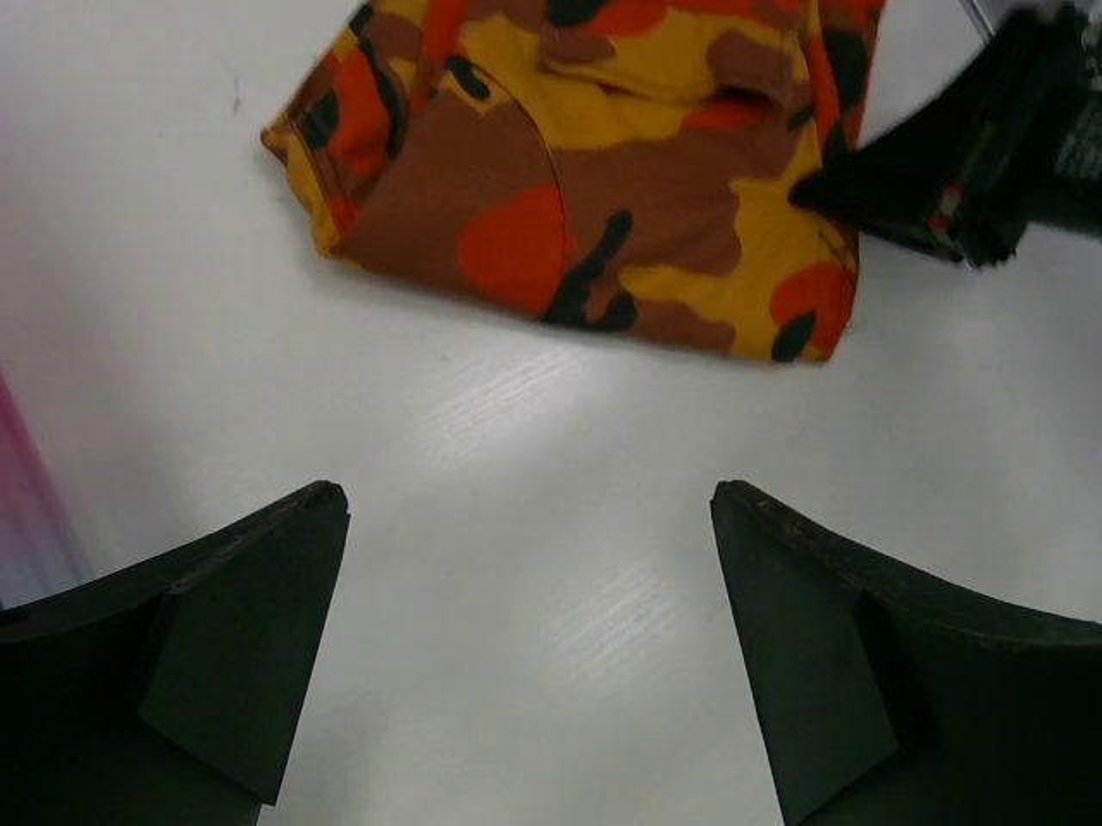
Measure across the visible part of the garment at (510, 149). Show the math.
Real size ≈ 26.6 cm
Endpoints: (266, 127), (800, 177)
Apparent size = √((800 − 266)² + (177 − 127)²) = 536 px
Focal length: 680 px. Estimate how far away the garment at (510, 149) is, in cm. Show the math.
Distance from the camera = focal length × real size / apparent size = 680 × 26.6 / 536 = 33.7 cm
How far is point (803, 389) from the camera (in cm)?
37.4
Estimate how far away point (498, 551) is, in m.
0.320
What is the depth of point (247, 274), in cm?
31.2
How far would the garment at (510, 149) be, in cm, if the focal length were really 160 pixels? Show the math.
Distance from the camera = focal length × real size / apparent size = 160 × 26.6 / 536 = 7.9 cm
